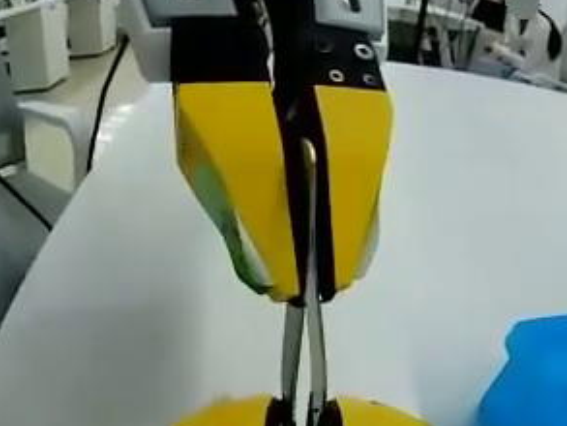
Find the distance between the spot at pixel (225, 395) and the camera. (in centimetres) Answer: 16.8 cm.
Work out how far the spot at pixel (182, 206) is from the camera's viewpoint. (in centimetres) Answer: 28.8 cm.
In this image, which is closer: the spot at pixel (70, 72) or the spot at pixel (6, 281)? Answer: The spot at pixel (6, 281).
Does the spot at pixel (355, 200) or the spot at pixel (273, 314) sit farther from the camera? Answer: The spot at pixel (273, 314).
